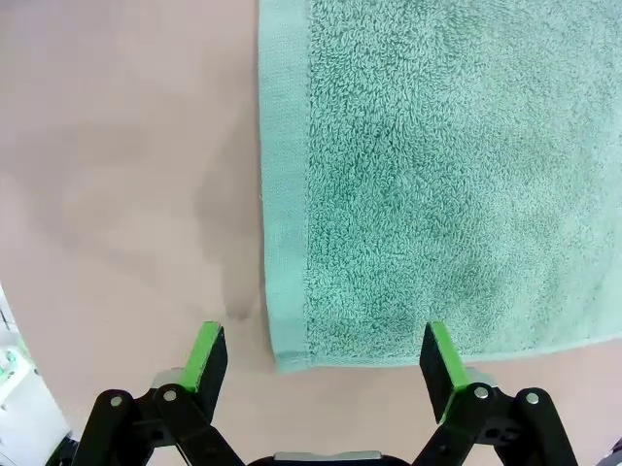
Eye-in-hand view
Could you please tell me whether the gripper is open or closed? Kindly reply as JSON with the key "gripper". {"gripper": "open"}
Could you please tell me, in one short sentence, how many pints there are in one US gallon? There are 8 US pints in one US gallon.
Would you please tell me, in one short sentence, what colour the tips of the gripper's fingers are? The tips of the gripper's fingers are bright green.
Does the towel at pixel x=437, y=175 lie beyond 200 millimeters of the camera? Return JSON. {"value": false}
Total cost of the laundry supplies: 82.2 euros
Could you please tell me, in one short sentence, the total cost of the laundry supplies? The laundry supplies cost 82.2 euros in total.
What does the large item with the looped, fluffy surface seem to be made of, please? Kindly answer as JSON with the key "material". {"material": "terry cloth fabric"}
